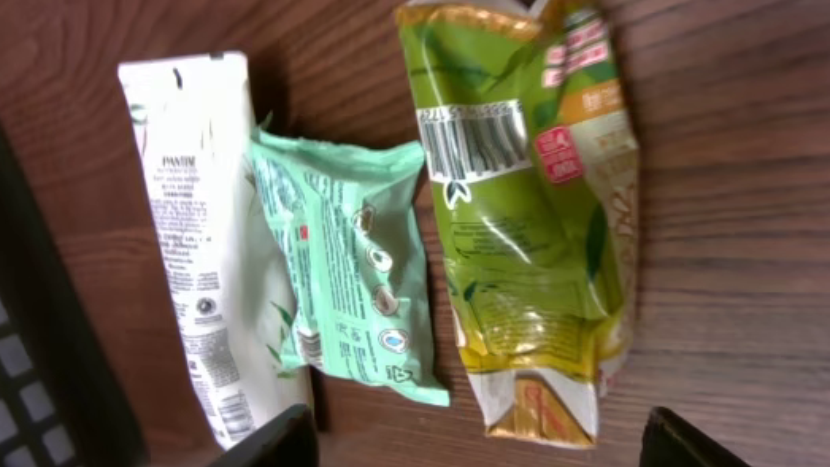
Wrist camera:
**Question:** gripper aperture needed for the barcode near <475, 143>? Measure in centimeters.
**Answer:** 1.9 centimeters

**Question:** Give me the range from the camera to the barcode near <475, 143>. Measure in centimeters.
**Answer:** 13.1 centimeters

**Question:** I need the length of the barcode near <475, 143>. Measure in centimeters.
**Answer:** 2.6 centimeters

